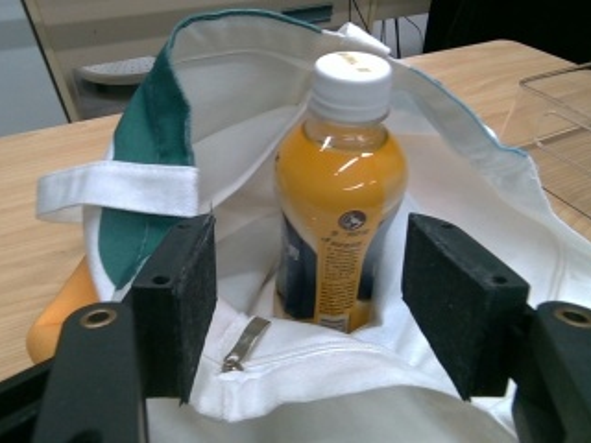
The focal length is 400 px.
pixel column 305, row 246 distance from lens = 7.3 in.
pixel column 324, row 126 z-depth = 6.2 in.
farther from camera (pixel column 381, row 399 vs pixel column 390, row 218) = Pixel column 381, row 399.
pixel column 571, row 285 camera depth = 10.5 in.
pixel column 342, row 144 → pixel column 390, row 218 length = 1.7 in.
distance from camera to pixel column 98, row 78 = 68.4 in.
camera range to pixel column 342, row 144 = 6.3 in.
